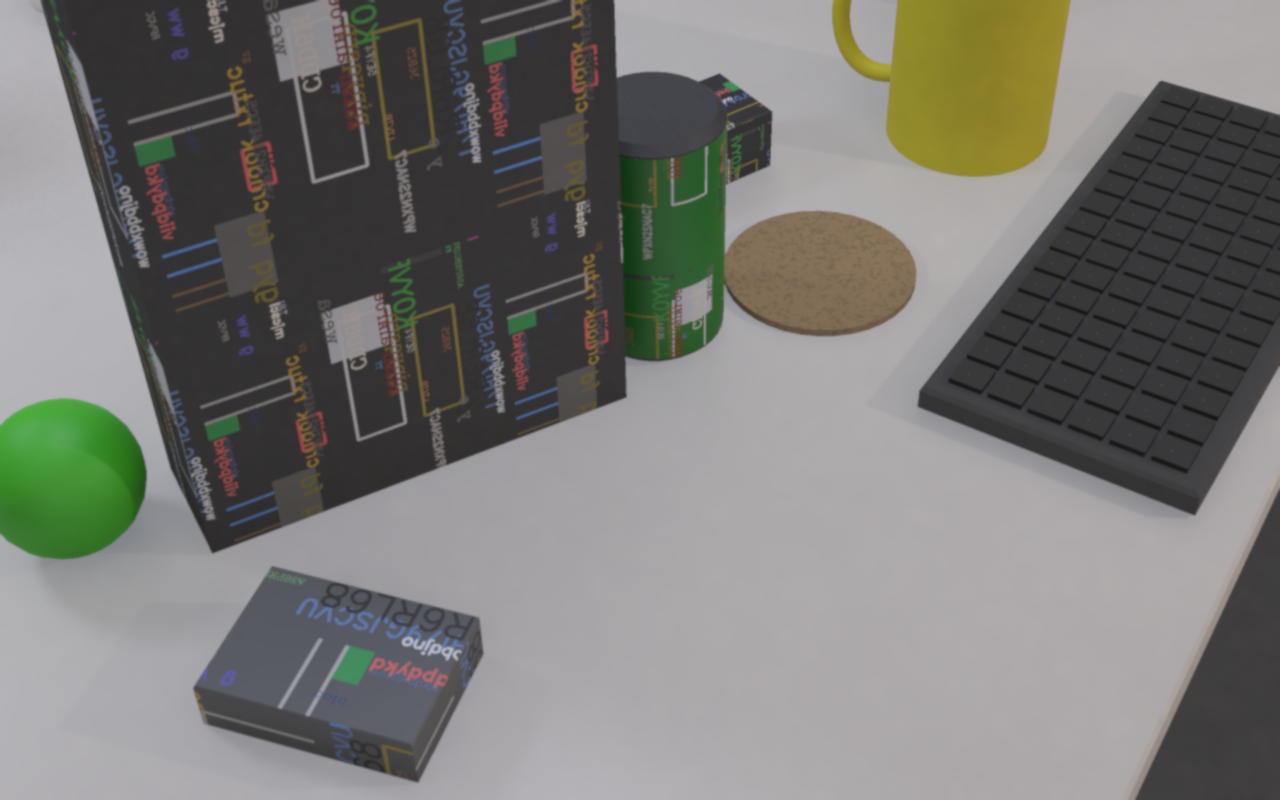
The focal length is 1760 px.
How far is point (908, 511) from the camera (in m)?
0.752
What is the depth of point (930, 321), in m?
0.845
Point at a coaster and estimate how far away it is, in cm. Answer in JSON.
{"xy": [819, 273], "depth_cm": 86.8}
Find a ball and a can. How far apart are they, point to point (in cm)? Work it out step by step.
Ball: at (68, 478), depth ~ 69.8 cm
Can: at (671, 213), depth ~ 76.5 cm
Gap across the image ~ 26.5 cm
Depth gap = 76.5 - 69.8 = 6.7 cm
Straight-line distance = sqrt(gap across the image**2 + depth gap**2) = sqrt(26.5**2 + 6.7**2) = 27.3 cm
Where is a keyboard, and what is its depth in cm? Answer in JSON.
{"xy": [1138, 307], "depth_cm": 82.4}
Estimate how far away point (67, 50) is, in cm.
60.0
